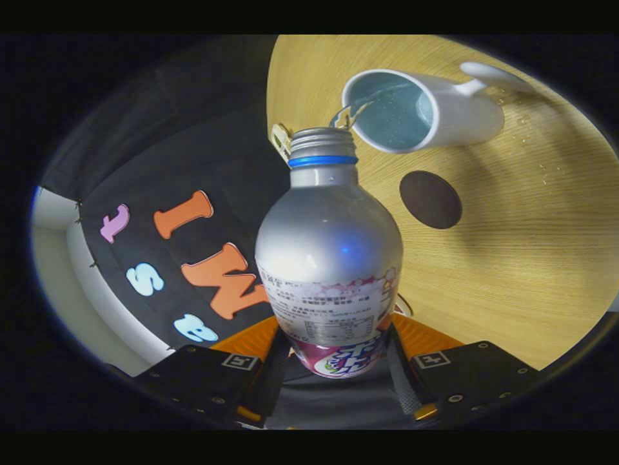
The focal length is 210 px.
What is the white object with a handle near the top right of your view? A white mug
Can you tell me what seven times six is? Seven times six is forty-two.
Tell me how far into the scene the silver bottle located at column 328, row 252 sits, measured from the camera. The silver bottle located at column 328, row 252 sits 71mm from the camera.
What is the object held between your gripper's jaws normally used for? Holding a drink
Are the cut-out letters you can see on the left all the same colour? No, they come in different colours, including orange, pink and light blue.
